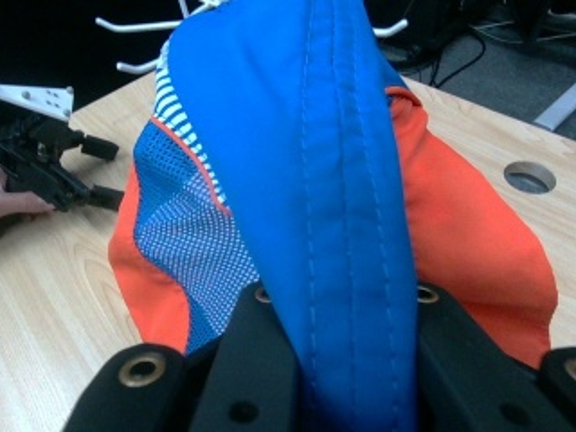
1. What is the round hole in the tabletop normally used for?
It is normally used for passing cables through the table.
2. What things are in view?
Colourful fabric item, white prongs, table, black grippers, part of a hand, cables
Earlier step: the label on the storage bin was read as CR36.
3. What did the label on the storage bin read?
The storage bin's label read CR36.
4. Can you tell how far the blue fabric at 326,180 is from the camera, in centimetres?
Roughly 7.4 cm from the viewpoint.
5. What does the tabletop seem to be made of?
Light wood or wood-look laminate
